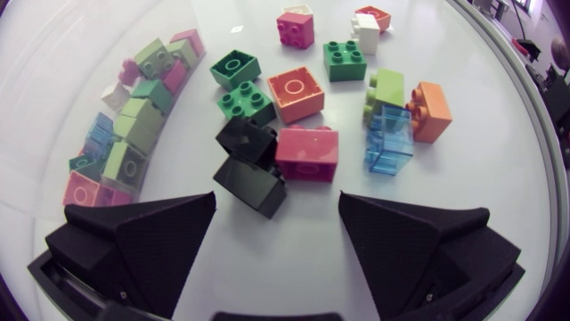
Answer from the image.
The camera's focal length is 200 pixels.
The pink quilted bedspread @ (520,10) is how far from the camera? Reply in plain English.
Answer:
I don't see a pink quilted bedspread.
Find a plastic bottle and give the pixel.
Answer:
I don't see any plastic bottle in this image.
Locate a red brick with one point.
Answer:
(306,152)
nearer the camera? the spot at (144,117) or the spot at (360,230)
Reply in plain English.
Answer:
The spot at (360,230).
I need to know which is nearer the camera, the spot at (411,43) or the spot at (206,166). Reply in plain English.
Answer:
The spot at (206,166) is closer.
